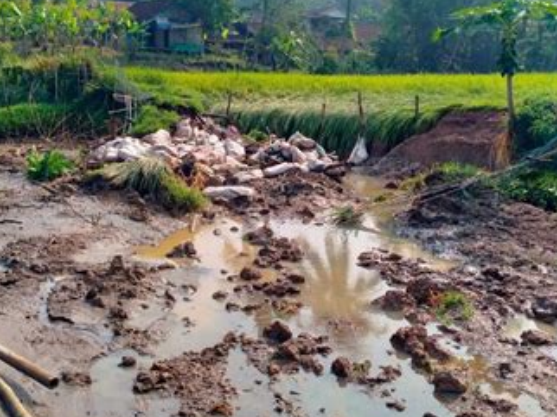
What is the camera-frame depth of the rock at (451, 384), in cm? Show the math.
Edges: (432, 383), (466, 383)
Real size across the line of sight ≈ 29.9 cm
Apparent size = 466 − 432 = 34 px
Focal length ≈ 680 px
Distance from the camera = focal length × real size ÷ apparent size = 680 × 29.9 ÷ 34 = 598.0 cm
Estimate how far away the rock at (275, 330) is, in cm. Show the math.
Edges: (262, 331), (292, 332)
Real size across the line of sight ≈ 30.8 cm
Apparent size = √((292 − 262)² + (332 − 331)²) = 30 px
Distance from the camera = focal length × real size ÷ apparent size = 680 × 30.8 ÷ 30 = 698.1 cm
